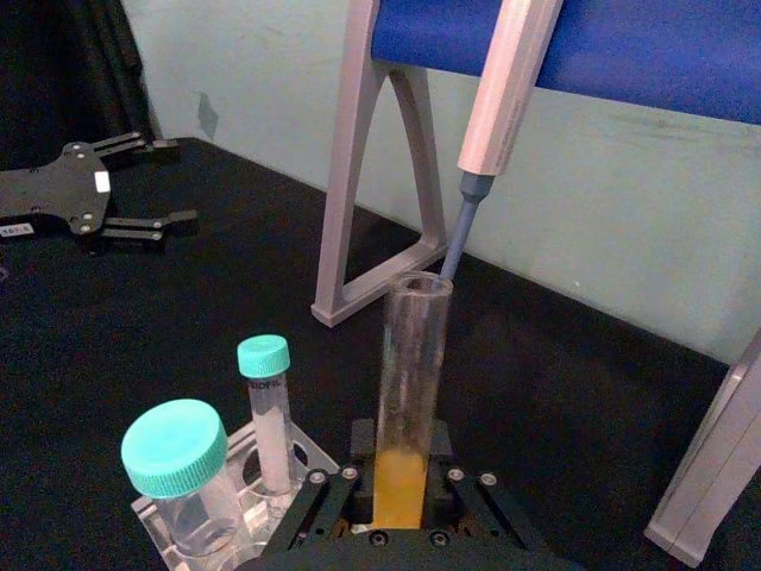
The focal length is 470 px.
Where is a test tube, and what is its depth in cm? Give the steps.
Pixel: (400, 425)
Opposite edges: (381, 397), (434, 404)
Apparent size = sqrt((434 - 381)^2 + (404 - 397)^2) = 53 px
True size ≈ 1.5 cm
Distance from the camera = focal length * true size / apparent size = 470 * 1.5 / 53 = 13.3 cm
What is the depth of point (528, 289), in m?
0.434
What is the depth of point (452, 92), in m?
0.423
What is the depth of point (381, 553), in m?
0.097
